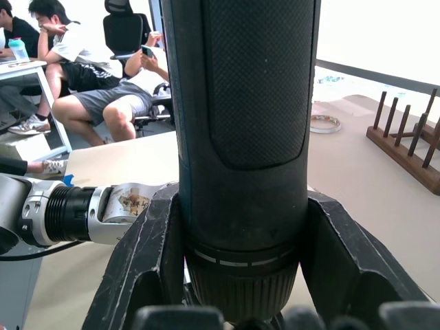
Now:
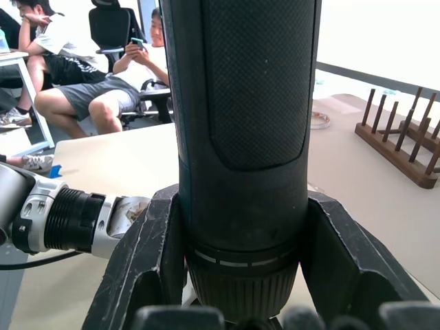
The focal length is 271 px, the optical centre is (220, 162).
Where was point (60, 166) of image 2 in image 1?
[72, 176]
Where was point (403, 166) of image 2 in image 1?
[416, 172]
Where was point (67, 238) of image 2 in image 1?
moved
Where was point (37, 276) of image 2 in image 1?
[48, 286]
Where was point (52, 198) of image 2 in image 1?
moved
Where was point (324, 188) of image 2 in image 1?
[332, 195]
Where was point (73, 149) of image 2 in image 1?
[85, 158]
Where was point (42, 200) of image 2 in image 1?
moved
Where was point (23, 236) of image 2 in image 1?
moved
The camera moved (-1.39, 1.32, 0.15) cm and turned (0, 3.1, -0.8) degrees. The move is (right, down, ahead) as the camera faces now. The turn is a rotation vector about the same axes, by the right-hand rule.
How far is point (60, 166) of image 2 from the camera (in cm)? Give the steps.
Match in image 1: (72, 176)
Lens distortion: small
With the camera's turn undone = (72, 176) rotated by (0, -3.1, 0.8) degrees = (52, 174)
Disparity in x = 52 − 60 = -8 px, too small to triangulate
Depth ≈ 49.3 cm
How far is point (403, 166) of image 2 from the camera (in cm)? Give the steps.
Match in image 1: (416, 172)
Lens distortion: small
With the camera's turn undone = (416, 172) rotated by (0, -3.1, 0.8) degrees = (394, 174)
Disparity in x = 394 − 403 = -9 px, too small to triangulate
Depth ≈ 44.6 cm
